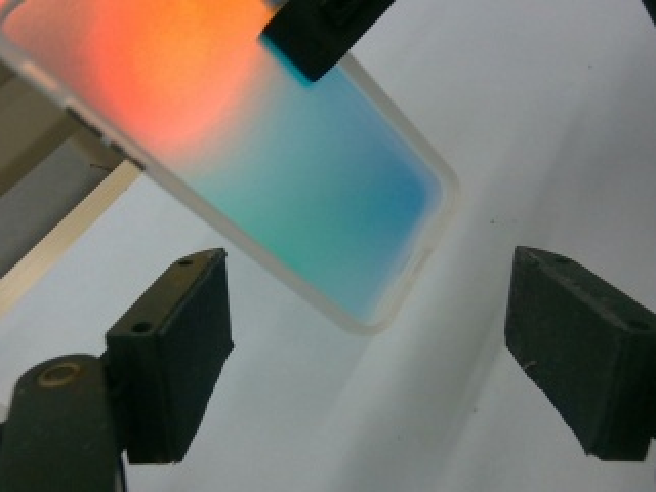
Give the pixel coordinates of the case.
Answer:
(310, 193)

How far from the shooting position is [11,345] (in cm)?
32.1

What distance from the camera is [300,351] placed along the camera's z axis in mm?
238

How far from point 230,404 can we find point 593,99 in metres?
0.299

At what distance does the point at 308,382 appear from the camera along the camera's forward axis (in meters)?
0.224

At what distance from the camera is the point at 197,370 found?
8.3 cm

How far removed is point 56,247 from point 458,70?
16.06 inches

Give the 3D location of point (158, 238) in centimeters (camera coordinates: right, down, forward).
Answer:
(-13.3, -0.6, 35.1)

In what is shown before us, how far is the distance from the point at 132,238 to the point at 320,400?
230mm

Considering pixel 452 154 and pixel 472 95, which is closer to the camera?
pixel 452 154

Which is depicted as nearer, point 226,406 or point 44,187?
point 226,406

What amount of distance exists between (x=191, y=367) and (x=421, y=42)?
1.392 ft

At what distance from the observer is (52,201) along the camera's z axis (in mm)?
1874

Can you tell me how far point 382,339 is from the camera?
22.7cm

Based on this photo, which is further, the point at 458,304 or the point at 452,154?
the point at 452,154

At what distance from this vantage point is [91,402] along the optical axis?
5.9 centimetres

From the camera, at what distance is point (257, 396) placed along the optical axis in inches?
8.98

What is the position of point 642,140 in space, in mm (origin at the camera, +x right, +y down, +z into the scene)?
(186, -62, 258)
